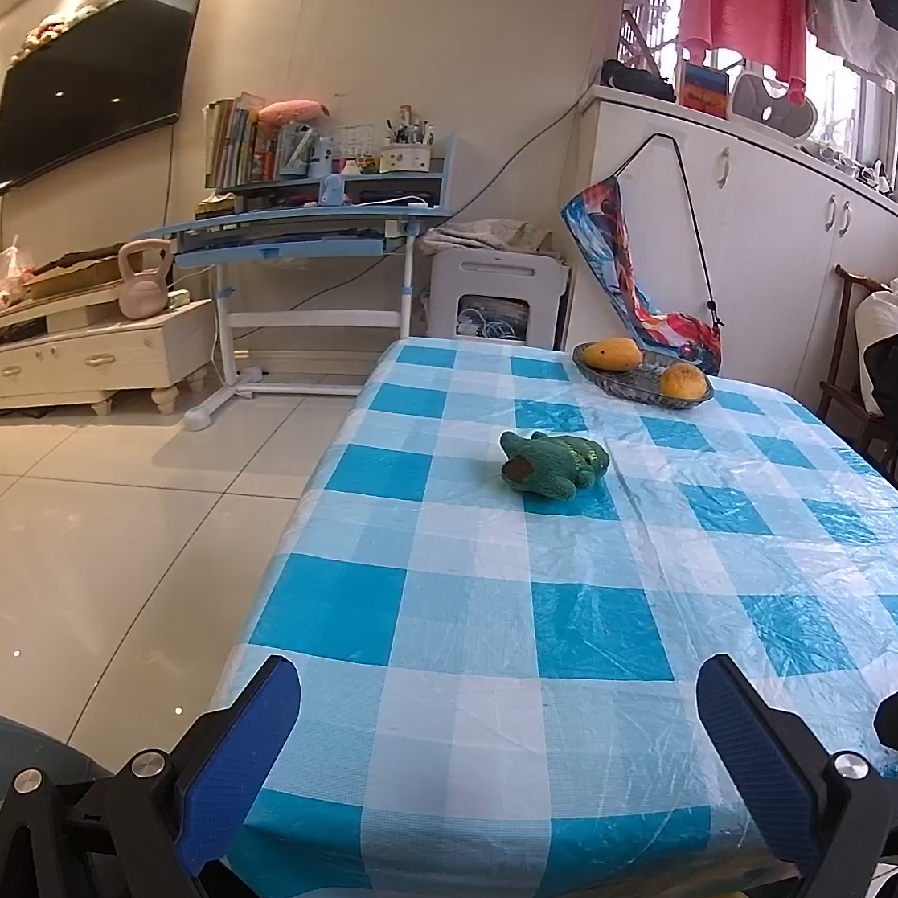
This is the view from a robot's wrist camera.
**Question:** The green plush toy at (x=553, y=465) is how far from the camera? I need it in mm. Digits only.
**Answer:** 277

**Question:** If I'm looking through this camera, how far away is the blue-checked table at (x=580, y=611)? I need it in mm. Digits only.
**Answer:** 214

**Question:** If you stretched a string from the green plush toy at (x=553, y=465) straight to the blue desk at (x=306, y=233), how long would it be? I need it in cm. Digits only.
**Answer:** 112.1

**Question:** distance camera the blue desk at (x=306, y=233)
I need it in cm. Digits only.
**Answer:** 101.4

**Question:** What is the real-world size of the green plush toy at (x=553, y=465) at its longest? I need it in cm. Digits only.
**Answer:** 6.2

